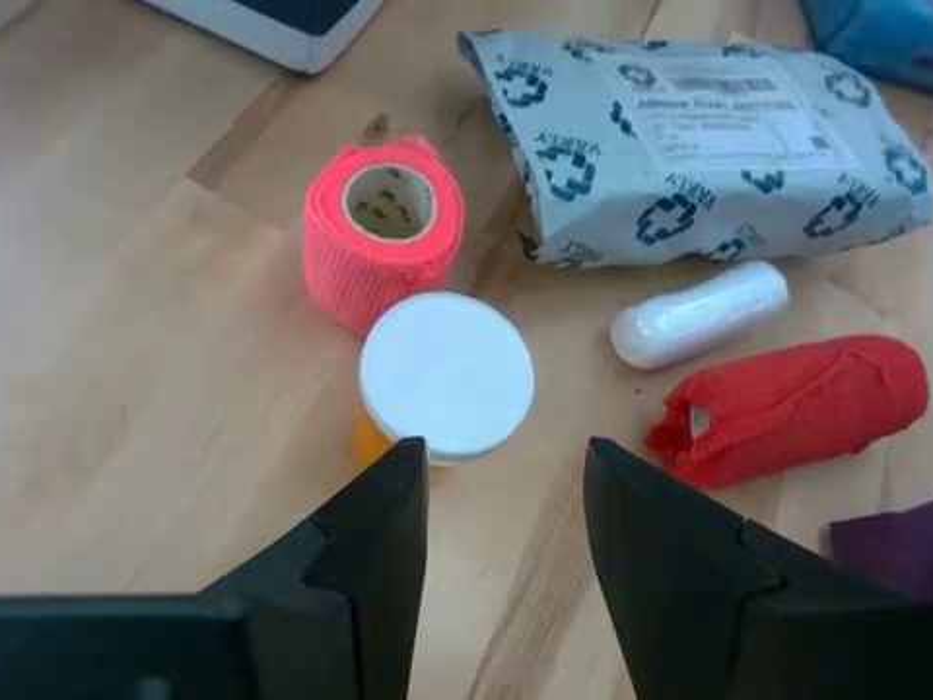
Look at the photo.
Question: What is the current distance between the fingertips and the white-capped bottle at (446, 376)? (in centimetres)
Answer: 5.3

